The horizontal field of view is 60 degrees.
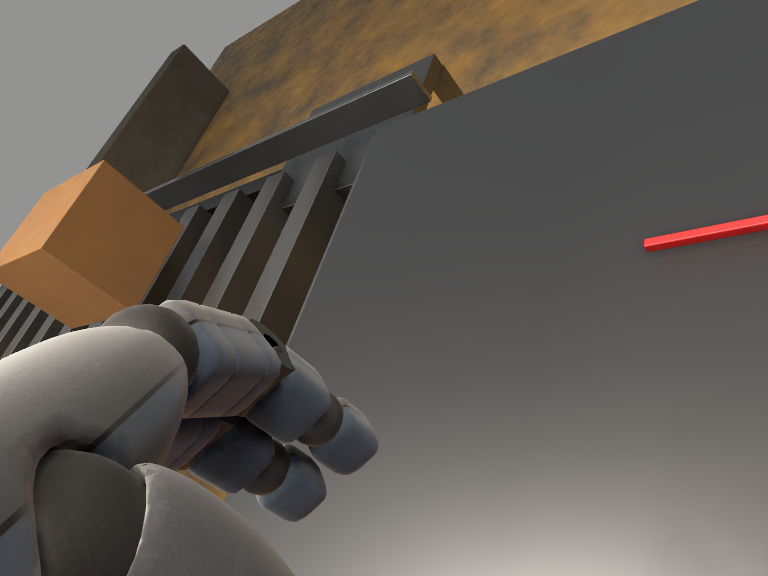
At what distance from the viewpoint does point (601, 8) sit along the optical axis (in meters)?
2.77

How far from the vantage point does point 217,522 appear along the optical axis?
7.3 cm

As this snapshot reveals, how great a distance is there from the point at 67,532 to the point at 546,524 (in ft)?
2.08

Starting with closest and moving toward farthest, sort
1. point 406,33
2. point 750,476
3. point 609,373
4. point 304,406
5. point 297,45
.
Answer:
point 304,406, point 750,476, point 609,373, point 406,33, point 297,45

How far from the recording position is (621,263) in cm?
77.0

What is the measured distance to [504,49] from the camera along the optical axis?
3066 mm

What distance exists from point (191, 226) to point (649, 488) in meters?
1.59

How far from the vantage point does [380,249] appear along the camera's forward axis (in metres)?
1.09

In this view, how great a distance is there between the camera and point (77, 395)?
78 mm

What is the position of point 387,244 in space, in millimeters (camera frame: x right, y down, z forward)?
(6, -72, 1090)

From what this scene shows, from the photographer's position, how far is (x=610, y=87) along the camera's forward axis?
38.66 inches

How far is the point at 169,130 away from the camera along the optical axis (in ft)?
16.24

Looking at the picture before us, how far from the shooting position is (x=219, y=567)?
69mm

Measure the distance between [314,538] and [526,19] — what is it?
9.491 ft

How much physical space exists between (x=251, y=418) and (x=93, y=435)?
0.267ft

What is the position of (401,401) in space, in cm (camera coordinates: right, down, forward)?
(2.3, 14.6, 85.2)

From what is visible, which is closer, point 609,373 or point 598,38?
point 609,373

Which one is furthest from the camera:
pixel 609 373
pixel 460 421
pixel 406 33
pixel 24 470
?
pixel 406 33

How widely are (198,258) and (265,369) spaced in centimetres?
164.3

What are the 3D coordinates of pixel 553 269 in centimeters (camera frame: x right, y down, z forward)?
(21.3, -2.3, 83.0)

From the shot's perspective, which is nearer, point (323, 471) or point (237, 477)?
point (237, 477)

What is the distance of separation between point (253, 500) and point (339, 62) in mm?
3819
